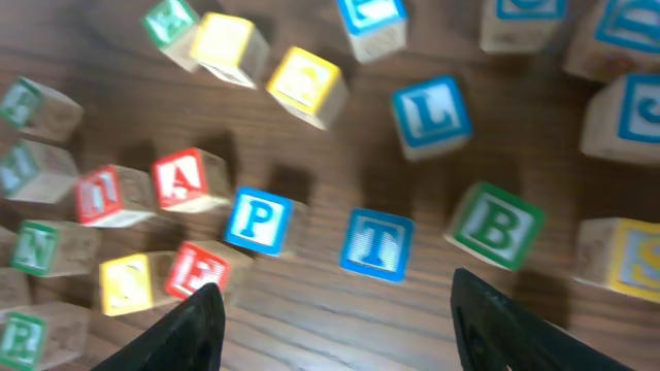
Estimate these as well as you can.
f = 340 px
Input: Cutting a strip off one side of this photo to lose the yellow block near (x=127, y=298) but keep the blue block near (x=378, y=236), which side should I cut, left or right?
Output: Left
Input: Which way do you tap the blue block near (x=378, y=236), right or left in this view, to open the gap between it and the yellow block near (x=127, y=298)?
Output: Right
